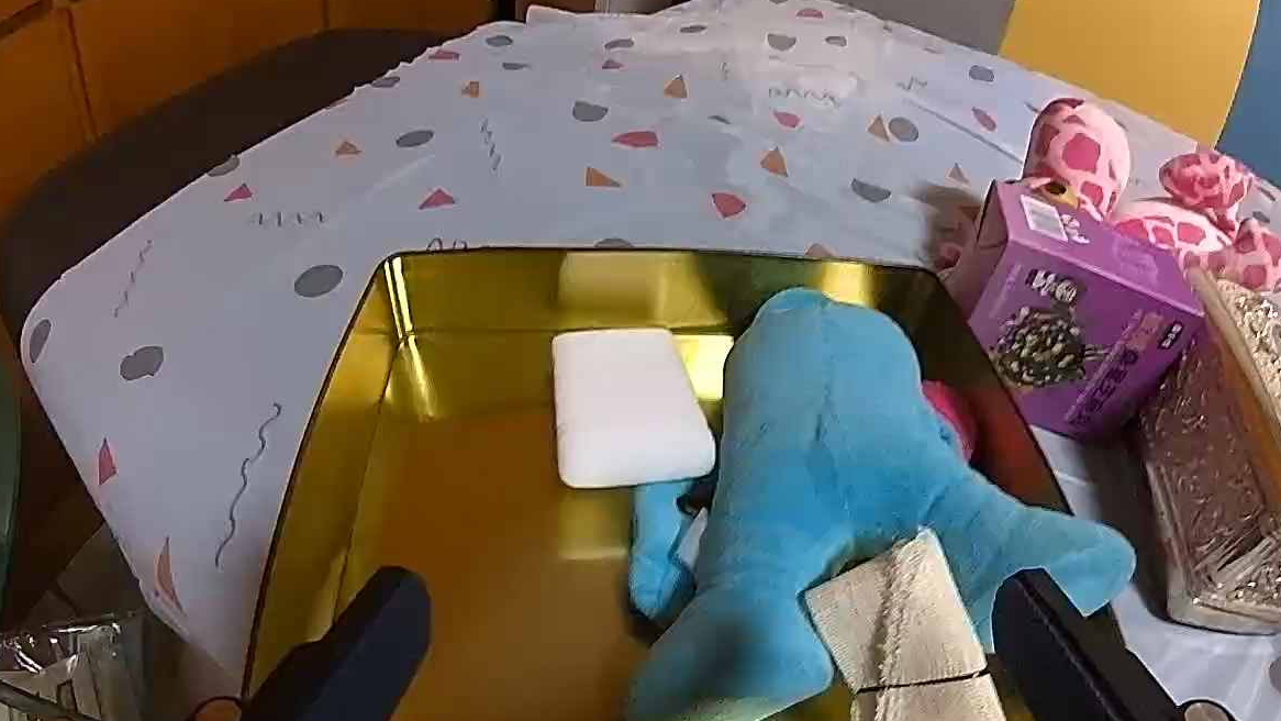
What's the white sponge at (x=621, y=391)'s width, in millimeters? 55 millimeters
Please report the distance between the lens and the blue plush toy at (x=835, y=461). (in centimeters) 21.9 centimeters
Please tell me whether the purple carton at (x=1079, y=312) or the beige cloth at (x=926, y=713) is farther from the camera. the purple carton
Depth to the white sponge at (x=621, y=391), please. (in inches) 10.5 inches
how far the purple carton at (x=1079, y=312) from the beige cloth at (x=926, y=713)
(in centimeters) 20.0 centimeters
